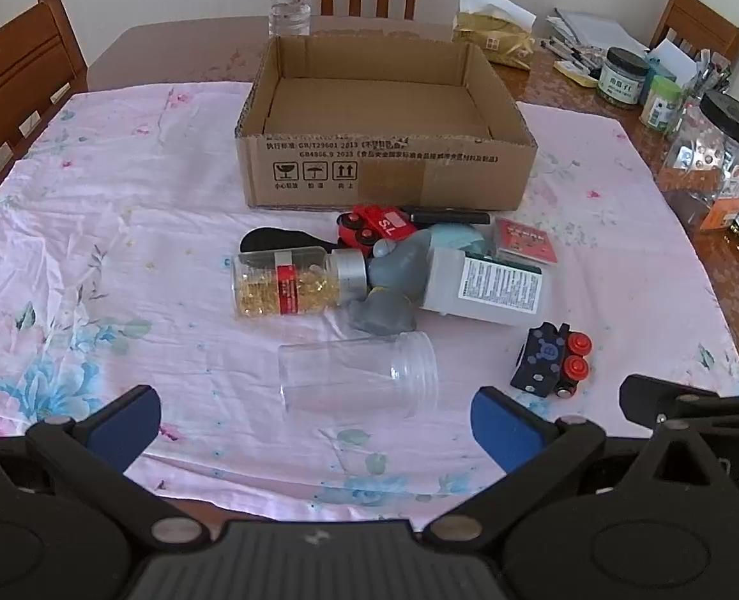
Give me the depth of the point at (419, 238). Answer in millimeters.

319

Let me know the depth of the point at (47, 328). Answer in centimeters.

30.7

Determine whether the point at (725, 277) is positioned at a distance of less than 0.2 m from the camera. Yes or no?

no

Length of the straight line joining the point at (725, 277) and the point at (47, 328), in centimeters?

65.1

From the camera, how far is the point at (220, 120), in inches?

19.2

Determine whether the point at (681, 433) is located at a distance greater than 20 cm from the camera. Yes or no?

no

